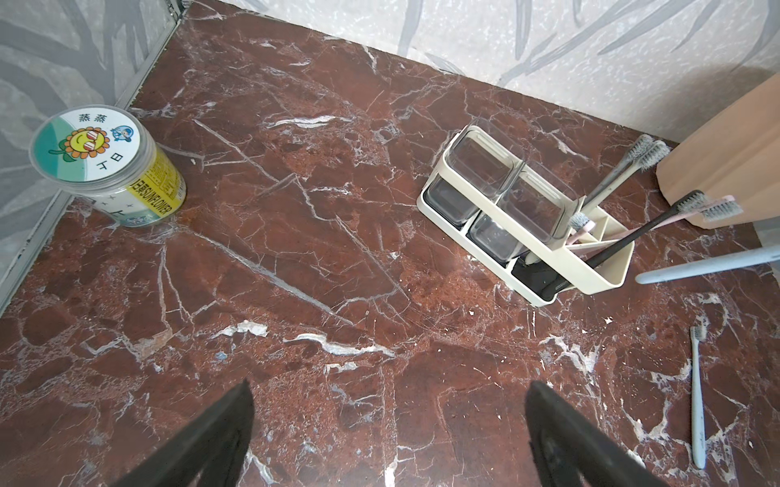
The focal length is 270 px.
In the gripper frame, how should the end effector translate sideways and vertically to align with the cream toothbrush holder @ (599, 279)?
8.6 in to the right / 2.8 in down
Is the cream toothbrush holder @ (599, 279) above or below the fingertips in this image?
Above
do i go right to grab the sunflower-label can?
No
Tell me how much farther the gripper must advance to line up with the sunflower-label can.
~7.3 in
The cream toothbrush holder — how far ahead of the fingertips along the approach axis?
~6.8 in
